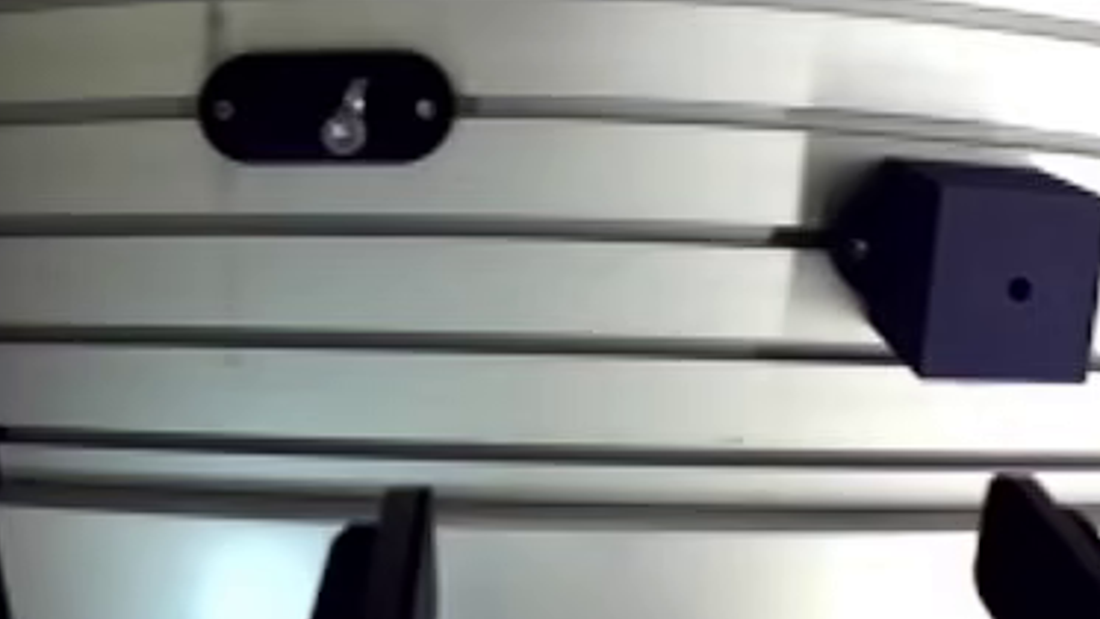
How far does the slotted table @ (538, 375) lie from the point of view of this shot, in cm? 48.7 cm
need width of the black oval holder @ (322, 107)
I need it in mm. 45 mm
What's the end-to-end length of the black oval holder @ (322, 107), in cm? 10.7 cm
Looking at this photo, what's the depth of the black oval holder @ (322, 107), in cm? 43.6 cm
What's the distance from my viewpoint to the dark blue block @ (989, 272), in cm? 39.5 cm
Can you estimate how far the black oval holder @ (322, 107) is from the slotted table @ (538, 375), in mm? 146 mm
